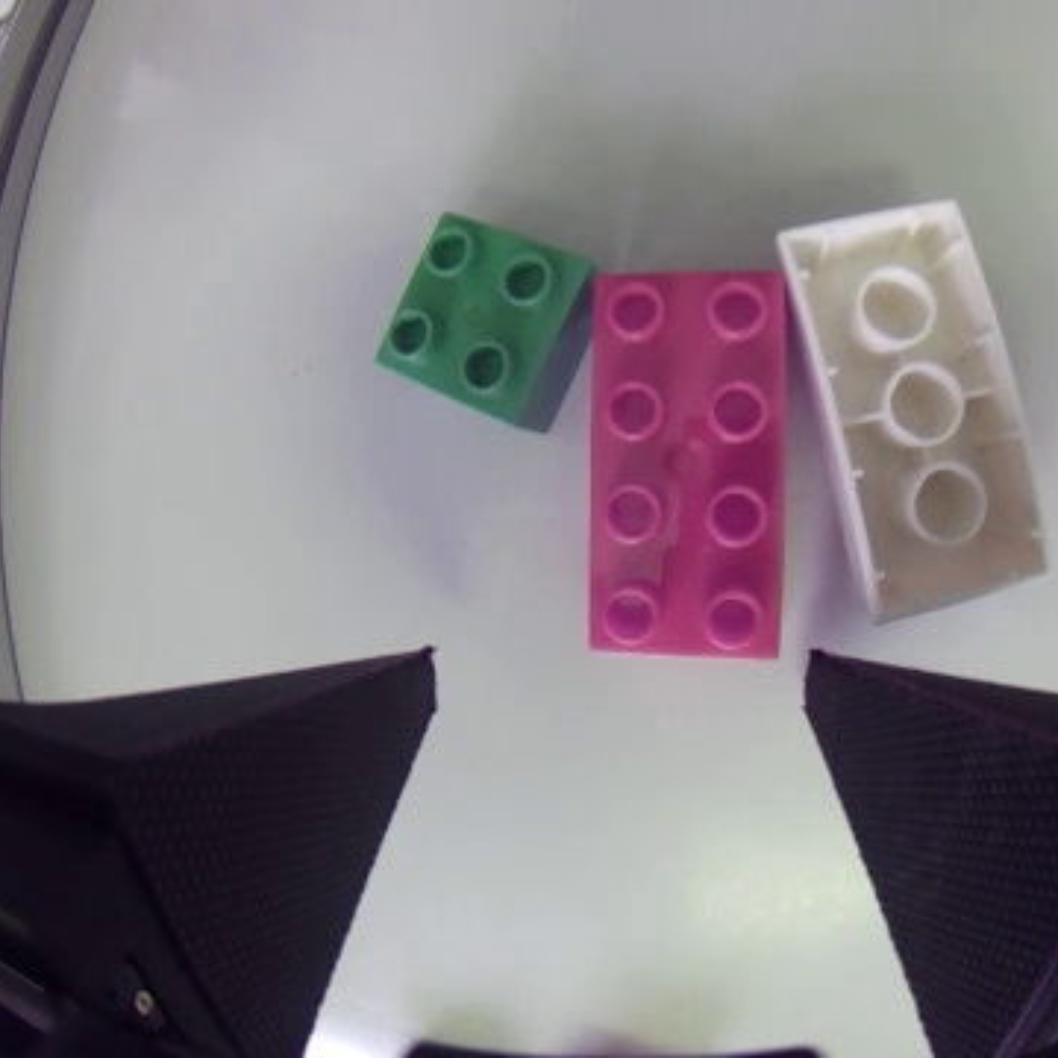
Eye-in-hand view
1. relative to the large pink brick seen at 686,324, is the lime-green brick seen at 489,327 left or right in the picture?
Left.
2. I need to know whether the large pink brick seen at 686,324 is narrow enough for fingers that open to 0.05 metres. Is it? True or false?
True.
